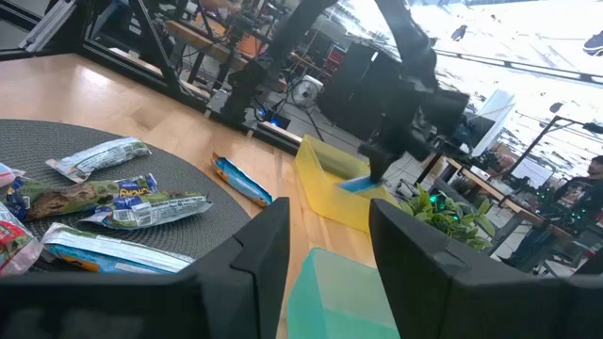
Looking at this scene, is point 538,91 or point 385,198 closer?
point 385,198

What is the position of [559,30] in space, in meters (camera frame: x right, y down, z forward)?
(3.115, -1.651, 3.645)

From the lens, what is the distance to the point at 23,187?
252 mm

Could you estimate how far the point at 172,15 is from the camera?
1.898 m

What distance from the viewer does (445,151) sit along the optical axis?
3754 mm

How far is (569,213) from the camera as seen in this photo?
287.3cm

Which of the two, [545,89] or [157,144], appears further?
[545,89]

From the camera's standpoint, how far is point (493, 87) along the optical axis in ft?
14.041

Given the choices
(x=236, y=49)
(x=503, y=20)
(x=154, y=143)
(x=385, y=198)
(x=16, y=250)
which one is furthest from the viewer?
(x=503, y=20)

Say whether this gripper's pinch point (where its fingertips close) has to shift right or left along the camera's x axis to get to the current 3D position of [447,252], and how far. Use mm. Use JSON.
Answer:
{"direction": "right", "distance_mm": 22}

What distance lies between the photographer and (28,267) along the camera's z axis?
0.209 m

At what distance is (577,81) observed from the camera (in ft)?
11.541

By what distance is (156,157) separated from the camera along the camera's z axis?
0.442 meters

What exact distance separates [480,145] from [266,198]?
3.729 m

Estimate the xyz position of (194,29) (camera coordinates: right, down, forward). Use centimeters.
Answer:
(-63.6, -83.0, 182.3)

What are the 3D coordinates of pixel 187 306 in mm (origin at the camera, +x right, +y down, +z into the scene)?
(-13, 16, 35)

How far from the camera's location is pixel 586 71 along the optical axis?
11.310 feet

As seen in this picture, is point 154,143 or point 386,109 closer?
point 154,143

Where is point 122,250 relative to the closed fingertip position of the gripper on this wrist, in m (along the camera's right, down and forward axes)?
(-0.158, 0.050, 0.142)

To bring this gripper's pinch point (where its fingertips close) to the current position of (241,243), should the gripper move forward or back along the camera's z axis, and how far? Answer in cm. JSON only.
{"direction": "back", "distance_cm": 3.7}

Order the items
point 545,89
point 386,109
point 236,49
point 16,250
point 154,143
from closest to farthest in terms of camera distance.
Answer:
1. point 16,250
2. point 154,143
3. point 386,109
4. point 236,49
5. point 545,89

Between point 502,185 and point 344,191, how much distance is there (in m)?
3.294

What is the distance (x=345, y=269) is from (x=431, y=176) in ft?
13.202

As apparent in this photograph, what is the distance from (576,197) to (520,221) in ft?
2.162

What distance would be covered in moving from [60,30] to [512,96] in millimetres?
4860

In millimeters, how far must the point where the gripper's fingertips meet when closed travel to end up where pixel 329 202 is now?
441

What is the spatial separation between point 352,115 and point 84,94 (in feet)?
16.267
